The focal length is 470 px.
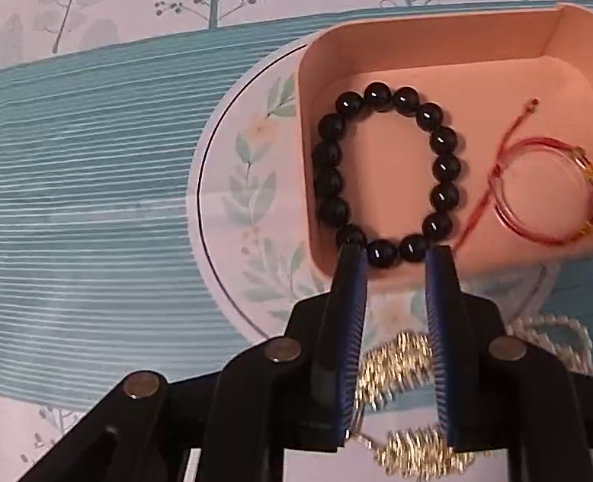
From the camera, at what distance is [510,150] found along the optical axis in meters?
0.229

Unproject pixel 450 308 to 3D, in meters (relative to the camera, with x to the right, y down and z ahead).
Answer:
(0.031, 0.015, 0.093)

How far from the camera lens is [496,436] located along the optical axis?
2.81 inches

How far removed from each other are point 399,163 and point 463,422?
0.605ft

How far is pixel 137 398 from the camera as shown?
0.078 metres

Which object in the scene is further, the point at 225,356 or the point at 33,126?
the point at 33,126

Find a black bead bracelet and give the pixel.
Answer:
(384, 174)

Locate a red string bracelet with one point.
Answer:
[550,197]

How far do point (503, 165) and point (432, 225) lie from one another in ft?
0.179

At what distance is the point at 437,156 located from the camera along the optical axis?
0.228 m

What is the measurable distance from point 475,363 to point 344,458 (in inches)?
6.23

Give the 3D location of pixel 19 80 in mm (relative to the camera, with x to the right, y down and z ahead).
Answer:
(-216, -103, 297)

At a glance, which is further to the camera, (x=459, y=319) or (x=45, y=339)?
(x=45, y=339)

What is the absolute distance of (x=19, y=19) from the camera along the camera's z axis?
315 mm

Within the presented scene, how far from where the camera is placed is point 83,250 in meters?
0.257

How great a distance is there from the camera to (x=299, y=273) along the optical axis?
236 mm

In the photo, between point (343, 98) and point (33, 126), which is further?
point (33, 126)

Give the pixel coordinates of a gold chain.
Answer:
(410, 446)

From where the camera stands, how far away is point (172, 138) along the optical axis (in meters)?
0.265

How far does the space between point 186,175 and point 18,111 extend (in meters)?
0.154
